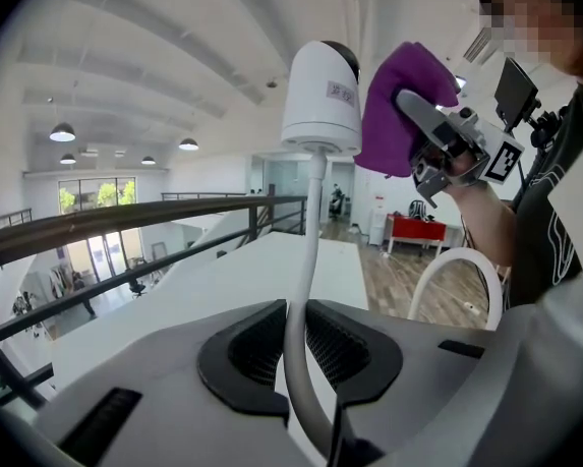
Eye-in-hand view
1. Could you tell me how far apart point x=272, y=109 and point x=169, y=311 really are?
Straight line: 17.8 feet.
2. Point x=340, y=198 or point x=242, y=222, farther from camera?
Point x=340, y=198 is farther.
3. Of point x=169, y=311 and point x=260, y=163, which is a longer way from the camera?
That's point x=260, y=163.
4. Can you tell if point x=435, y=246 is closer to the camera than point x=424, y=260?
Nope
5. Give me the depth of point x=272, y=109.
12.9 feet or so.
